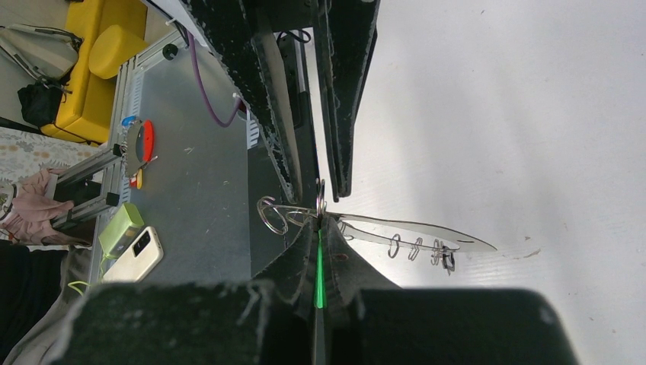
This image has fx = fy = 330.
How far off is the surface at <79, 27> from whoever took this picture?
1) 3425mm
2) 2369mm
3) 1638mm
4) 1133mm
2
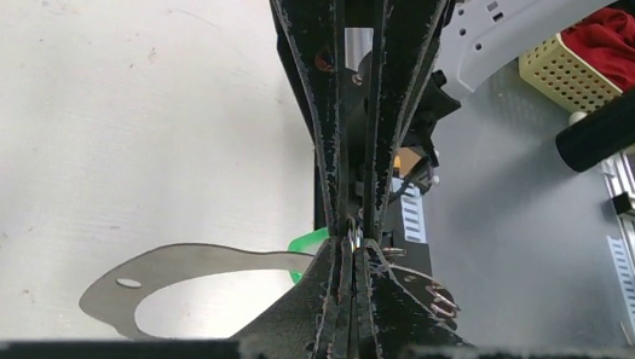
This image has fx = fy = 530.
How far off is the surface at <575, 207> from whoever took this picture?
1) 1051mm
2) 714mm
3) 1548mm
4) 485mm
2
